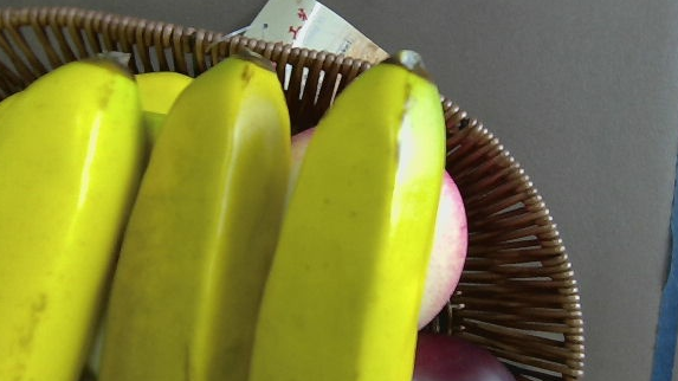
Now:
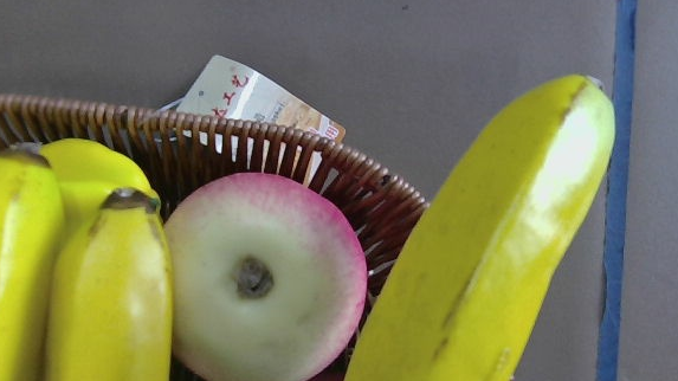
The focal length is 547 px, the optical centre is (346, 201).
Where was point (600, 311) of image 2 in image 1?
[663, 275]
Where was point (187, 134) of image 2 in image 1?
hidden
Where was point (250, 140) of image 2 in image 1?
[321, 73]
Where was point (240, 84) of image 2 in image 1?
[307, 18]
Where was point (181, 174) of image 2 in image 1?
hidden
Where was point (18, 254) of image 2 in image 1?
[99, 165]
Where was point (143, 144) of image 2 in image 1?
hidden
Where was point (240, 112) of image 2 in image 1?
[305, 47]
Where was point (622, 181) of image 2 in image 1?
out of view
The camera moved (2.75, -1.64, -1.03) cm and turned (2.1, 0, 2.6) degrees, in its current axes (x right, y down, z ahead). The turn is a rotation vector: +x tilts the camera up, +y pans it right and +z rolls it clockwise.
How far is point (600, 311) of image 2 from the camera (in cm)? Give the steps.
In image 1: (663, 275)
Lens distortion: small
With the camera's turn undone = (663, 275) rotated by (-2.1, 0, -2.6) degrees = (668, 281)
Disparity in x = 668 − 600 = 68 px
Pixels from centre = 668 − 346 = 322 px
Depth = (focal length × move right − pixels from centre × move ahead) / disparity = (547 × 2.75 − 322 × (-1.03)) / 68 = (1504.25 − (-331.66)) / 68 = 1835.91 / 68 = 27.0 cm
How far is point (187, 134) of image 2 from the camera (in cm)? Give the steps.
In image 1: hidden, so can't triangulate
Estimated depth ≈ 21.9 cm
